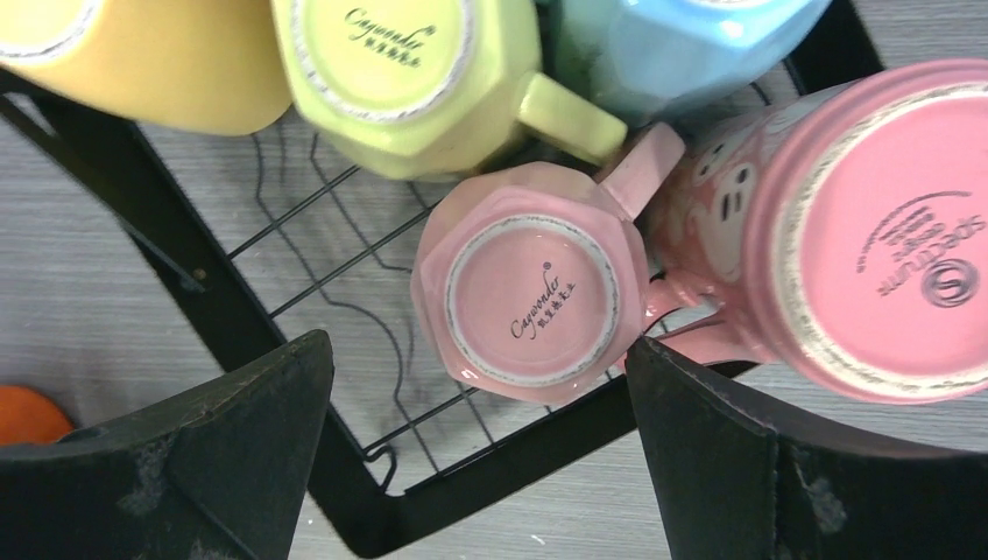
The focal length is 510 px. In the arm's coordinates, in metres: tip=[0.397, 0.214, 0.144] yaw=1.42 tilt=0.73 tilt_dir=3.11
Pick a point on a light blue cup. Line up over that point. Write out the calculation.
Light blue cup: pixel (653, 57)
Spot straight below the gripper: (477, 347)
Offset right in the picture ≈ 0.048 m
Offset up in the picture ≈ 0.081 m
Picture right, in the arm's axes = (cos(yaw), sin(yaw)) = (cos(1.42), sin(1.42)) = (0.150, 0.989)
Picture up, in the arm's axes = (-sin(yaw), cos(yaw)) = (-0.989, 0.150)
Move = offset right · picture right + offset up · picture up = 0.048 · (0.150, 0.989) + 0.081 · (-0.989, 0.150) = (-0.073, 0.060) m
Goal = tip + move = (0.397, 0.214) + (-0.073, 0.060) = (0.324, 0.274) m
Distance to move = √((-0.073)² + 0.060²) = 0.094 m
Already lined up (within 0.02 m)? 0.094 ≥ 0.02, so no
